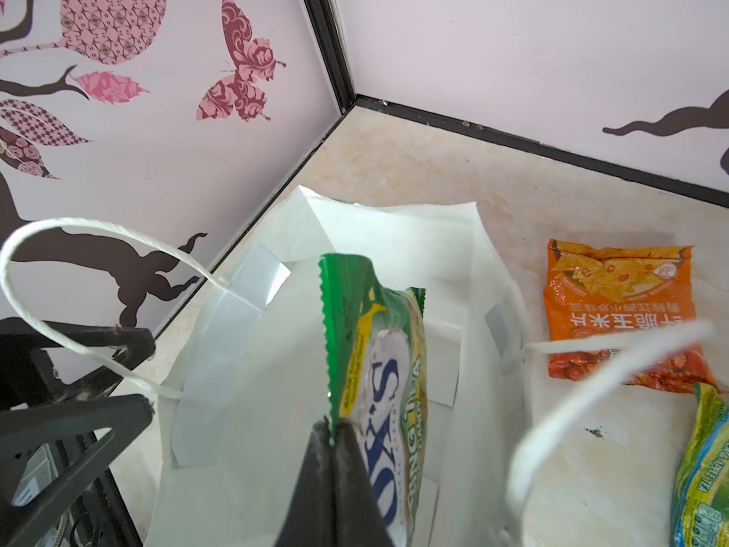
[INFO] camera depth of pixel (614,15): 373 mm.
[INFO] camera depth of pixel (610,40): 392 mm.
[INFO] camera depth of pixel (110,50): 362 mm.
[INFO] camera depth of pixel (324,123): 697 mm.
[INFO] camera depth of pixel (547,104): 484 mm.
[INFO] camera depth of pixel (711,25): 343 mm.
